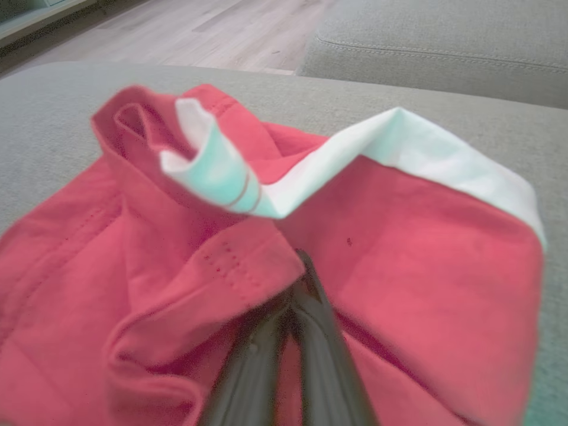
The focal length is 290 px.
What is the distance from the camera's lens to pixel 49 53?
1.69 m

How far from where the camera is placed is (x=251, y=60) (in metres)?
1.26

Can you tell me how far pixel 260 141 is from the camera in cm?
12.2

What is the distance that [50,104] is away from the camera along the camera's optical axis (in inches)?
11.15

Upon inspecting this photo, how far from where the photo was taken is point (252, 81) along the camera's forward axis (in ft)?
0.88

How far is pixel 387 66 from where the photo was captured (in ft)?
1.31

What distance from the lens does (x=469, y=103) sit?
0.21 metres

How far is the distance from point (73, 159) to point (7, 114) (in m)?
0.16

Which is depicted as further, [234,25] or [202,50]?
[234,25]

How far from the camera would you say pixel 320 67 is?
0.44 meters

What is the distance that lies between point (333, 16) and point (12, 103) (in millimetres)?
437

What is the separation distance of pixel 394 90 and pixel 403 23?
243mm

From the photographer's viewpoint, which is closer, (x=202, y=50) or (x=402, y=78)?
(x=402, y=78)

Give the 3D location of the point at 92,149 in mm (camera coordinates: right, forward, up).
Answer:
(-135, 208, 45)

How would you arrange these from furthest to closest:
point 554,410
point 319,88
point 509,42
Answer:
point 509,42 > point 319,88 > point 554,410

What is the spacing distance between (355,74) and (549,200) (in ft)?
1.11

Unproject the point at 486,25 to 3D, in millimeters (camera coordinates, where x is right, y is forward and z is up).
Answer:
(251, 367, 234)

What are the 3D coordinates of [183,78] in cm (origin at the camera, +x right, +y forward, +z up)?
(-9.5, 28.7, 12.7)

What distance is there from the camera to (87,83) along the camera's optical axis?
31.1 cm

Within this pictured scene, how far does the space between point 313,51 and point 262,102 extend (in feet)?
0.91

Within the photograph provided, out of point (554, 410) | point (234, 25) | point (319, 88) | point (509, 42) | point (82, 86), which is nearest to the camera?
point (554, 410)

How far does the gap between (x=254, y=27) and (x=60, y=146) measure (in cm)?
157.8
